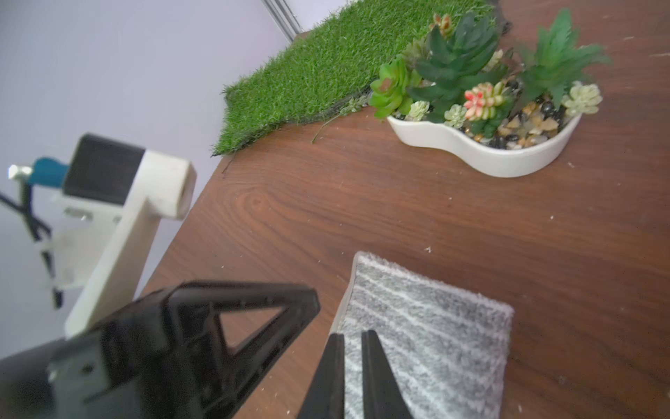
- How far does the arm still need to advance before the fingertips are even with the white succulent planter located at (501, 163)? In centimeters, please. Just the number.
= 11.1
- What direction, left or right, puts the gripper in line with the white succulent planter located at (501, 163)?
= right
